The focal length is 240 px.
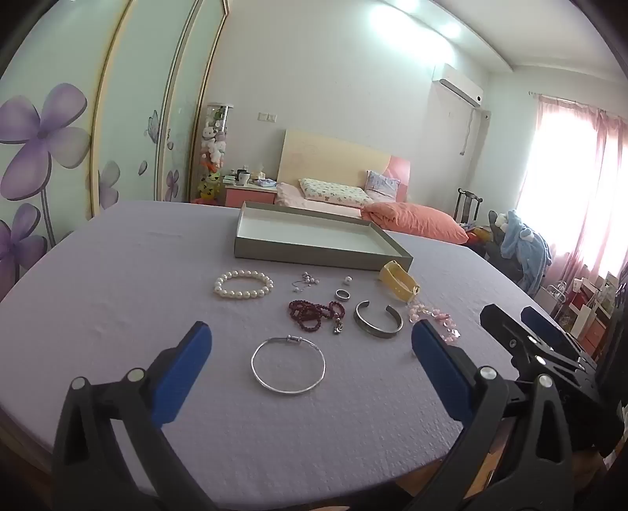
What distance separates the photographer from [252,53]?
1.69 metres

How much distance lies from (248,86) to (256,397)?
251.4 cm

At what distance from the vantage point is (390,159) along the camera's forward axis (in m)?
2.49

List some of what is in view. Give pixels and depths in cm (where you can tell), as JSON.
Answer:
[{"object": "pearl bracelet", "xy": [243, 284]}, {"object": "silver cuff", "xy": [377, 325], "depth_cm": 29.7}, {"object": "thin silver bangle", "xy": [288, 363]}, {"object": "pink bead bracelet", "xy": [433, 316]}, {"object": "yellow watch band", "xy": [400, 281]}, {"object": "small ring", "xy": [341, 294]}]

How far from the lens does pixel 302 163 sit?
229.8cm

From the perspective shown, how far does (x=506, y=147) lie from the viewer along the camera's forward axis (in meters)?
2.15

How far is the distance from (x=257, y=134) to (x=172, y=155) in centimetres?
94.1

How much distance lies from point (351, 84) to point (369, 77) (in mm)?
253

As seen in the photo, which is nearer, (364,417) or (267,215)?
(364,417)

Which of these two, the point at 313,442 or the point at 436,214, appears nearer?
the point at 313,442

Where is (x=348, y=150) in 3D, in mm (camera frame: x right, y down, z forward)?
(373, -1115, 2347)

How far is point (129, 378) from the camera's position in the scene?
5.6 centimetres

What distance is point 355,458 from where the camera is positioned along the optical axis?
13.7cm

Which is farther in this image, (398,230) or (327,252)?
(398,230)

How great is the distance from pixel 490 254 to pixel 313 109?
91.54 inches

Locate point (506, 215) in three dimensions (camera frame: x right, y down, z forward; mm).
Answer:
(1986, -420, 1850)

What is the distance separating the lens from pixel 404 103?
2252mm

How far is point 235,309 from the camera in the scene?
26.5 centimetres
